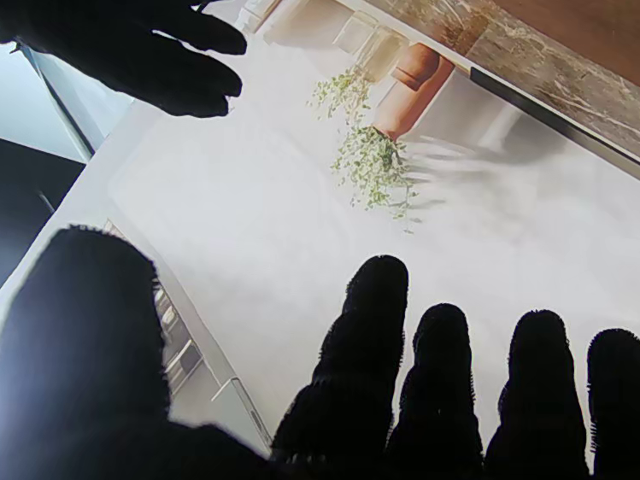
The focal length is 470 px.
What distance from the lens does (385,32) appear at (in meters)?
0.796

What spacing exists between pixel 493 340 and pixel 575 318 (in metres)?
0.105

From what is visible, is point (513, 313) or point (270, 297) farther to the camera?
point (270, 297)

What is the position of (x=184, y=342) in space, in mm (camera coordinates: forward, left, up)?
(894, 234, -182)

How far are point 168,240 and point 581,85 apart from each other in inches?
32.38

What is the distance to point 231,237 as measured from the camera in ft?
2.911

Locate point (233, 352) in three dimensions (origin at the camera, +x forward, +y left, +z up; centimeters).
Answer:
(81.8, 13.7, -18.5)

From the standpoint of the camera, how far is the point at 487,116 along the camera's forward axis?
658mm

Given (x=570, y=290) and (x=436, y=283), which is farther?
(x=436, y=283)

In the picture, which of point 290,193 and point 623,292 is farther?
point 290,193

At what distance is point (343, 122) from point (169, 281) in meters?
0.455

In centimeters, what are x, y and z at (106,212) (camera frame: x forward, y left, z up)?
(115.6, 47.1, 6.5)

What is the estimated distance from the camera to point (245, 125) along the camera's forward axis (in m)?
0.961

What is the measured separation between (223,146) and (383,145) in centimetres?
37.4

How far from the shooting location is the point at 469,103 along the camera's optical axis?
681 mm

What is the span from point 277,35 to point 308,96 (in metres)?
0.210

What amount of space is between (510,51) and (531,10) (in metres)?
0.143

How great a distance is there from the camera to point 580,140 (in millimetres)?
549

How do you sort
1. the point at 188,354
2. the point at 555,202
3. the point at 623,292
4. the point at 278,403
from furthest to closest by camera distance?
the point at 188,354, the point at 278,403, the point at 555,202, the point at 623,292

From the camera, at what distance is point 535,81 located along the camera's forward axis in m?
0.460

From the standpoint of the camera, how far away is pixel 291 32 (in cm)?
97.2

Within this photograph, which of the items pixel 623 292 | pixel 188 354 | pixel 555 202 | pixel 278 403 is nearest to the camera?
pixel 623 292

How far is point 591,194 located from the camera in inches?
21.48
